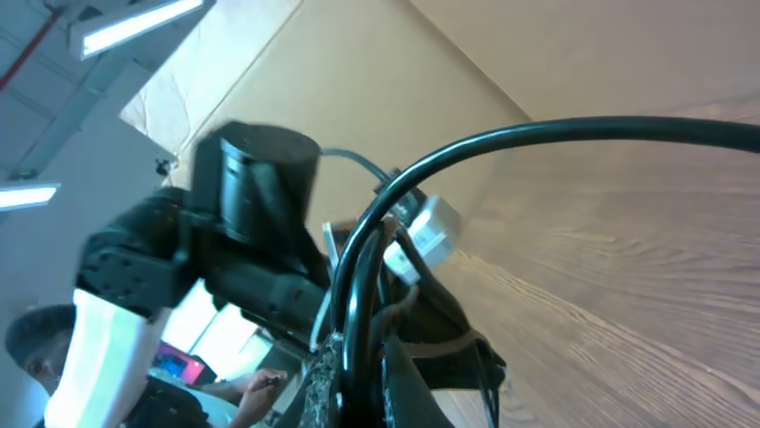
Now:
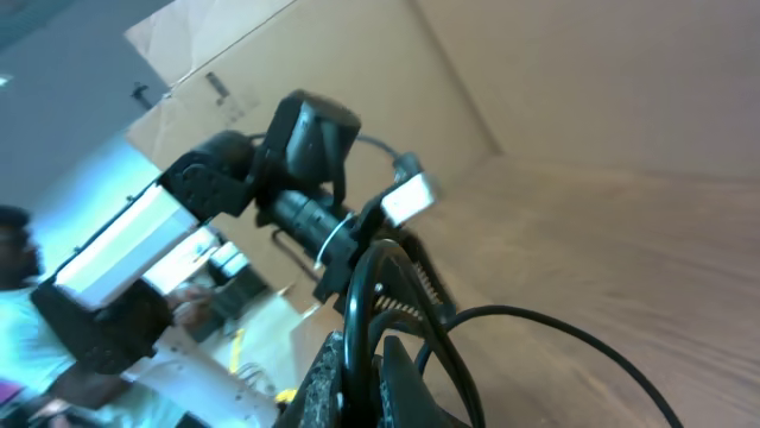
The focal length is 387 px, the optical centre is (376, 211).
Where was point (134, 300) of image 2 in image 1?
[152, 411]
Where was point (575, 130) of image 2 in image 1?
[621, 77]
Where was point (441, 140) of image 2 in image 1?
[466, 134]
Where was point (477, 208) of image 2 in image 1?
[528, 196]
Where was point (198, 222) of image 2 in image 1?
moved
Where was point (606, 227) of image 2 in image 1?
[699, 181]
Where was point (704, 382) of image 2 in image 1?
out of view
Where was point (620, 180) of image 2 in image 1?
[697, 119]
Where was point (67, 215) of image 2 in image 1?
hidden
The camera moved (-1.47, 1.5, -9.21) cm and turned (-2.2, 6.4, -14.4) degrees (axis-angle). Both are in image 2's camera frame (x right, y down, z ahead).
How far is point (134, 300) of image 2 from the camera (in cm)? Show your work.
Same point in image 1: (152, 411)
Lens distortion: small
With the camera's turn undone = (152, 411) rotated by (2.2, -6.4, 14.4) degrees = (50, 337)
Shift in x = 50 - 134 = -84 px
Pixels from centre = 50 - 376 = -326 px
Depth = (focal length * move right - pixels from centre * move ahead) / shift = (387 * (-1.47) - (-326) * (-9.21)) / (-84) = (-568.89 - 3002.46) / (-84) = -3571.35 / (-84) = 42.5 cm
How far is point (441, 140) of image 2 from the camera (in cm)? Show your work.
Same point in image 1: (466, 134)
Lens distortion: small
With the camera's turn undone = (466, 134) rotated by (2.2, -6.4, 14.4) degrees = (440, 140)
Shift in x = 440 - 441 = -1 px, too small to triangulate
Depth by eye ~ 117.6 cm
